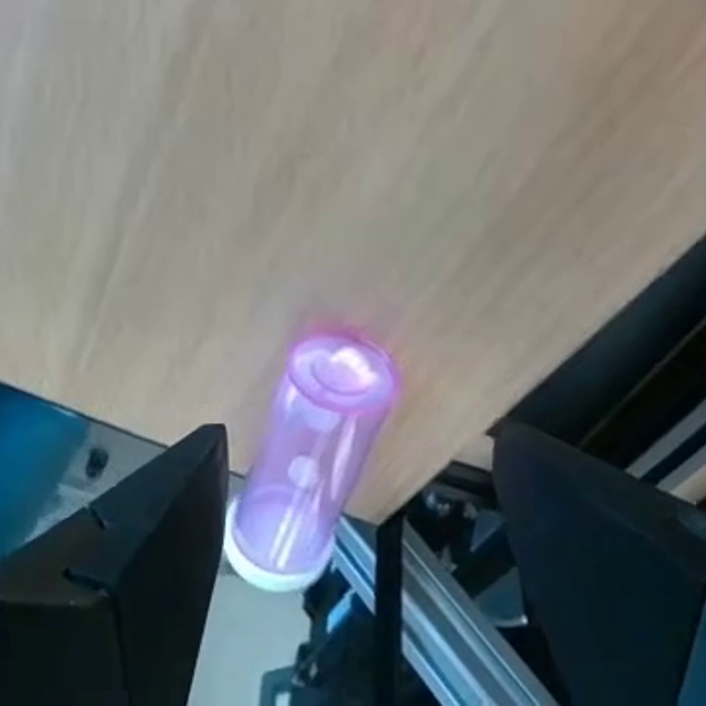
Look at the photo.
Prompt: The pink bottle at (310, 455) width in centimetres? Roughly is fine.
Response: 2

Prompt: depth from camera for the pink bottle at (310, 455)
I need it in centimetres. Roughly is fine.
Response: 14

